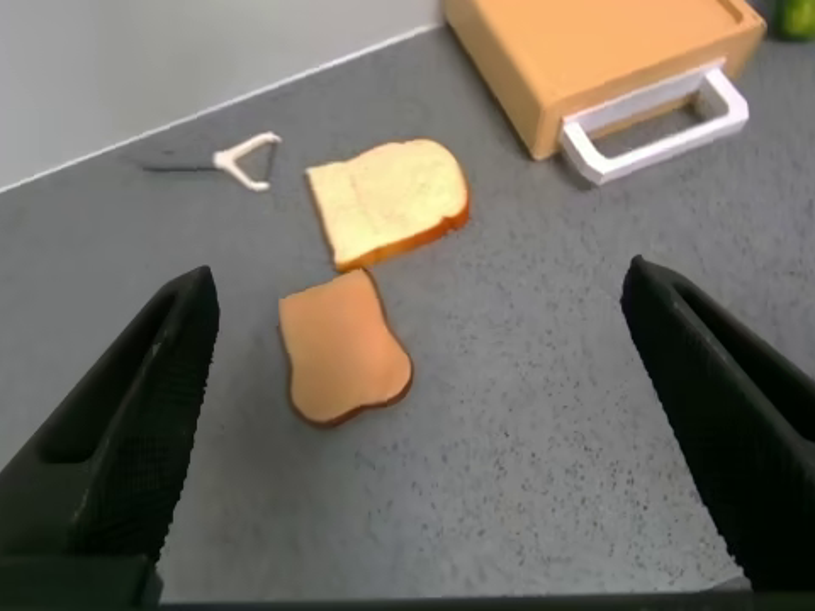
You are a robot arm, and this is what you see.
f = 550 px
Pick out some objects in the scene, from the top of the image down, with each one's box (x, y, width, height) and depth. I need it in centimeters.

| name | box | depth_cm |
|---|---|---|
| bread slice | [307, 139, 162, 133] | 48.3 |
| bread slice | [278, 270, 135, 156] | 42.8 |

